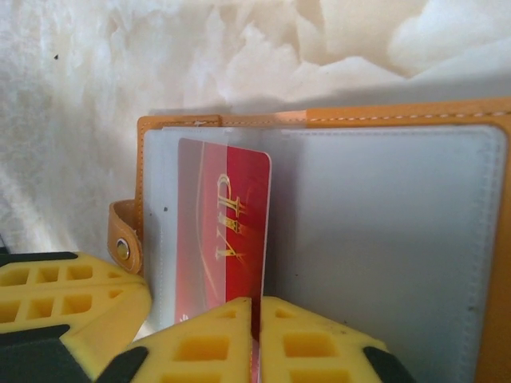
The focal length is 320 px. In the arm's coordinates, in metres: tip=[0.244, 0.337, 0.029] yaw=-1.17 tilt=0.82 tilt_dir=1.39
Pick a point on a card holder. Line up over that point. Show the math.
Card holder: at (343, 258)
Where the gripper would land: (283, 301)
Error right in the picture ≈ 0.020 m
Error up in the picture ≈ 0.017 m
Picture right, in the arm's axes = (cos(yaw), sin(yaw)) = (cos(-1.17), sin(-1.17)) = (0.390, -0.921)
Picture up, in the arm's axes = (-sin(yaw), cos(yaw)) = (0.921, 0.390)
Move = error right × picture right + error up × picture up = 0.020 × (0.390, -0.921) + 0.017 × (0.921, 0.390) = (0.023, -0.012) m
Target = tip + move = (0.244, 0.337) + (0.023, -0.012) = (0.267, 0.325) m
Length of the move = √(0.023² + (-0.012)²) = 0.026 m
Lined up already (within 0.02 m)? 0.026 ≥ 0.02, so no
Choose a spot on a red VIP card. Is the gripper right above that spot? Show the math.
Red VIP card: at (224, 179)
Where the gripper would land: (283, 301)
Error right in the picture ≈ -0.015 m
Error up in the picture ≈ 0.040 m
Picture right, in the arm's axes = (cos(yaw), sin(yaw)) = (cos(-1.17), sin(-1.17)) = (0.390, -0.921)
Picture up, in the arm's axes = (-sin(yaw), cos(yaw)) = (0.921, 0.390)
Move = error right × picture right + error up × picture up = -0.015 × (0.390, -0.921) + 0.040 × (0.921, 0.390) = (0.031, 0.029) m
Target = tip + move = (0.244, 0.337) + (0.031, 0.029) = (0.275, 0.366) m
Length of the move = √(0.031² + 0.029²) = 0.042 m
Lined up (within 0.02 m)? 0.042 ≥ 0.02, so no
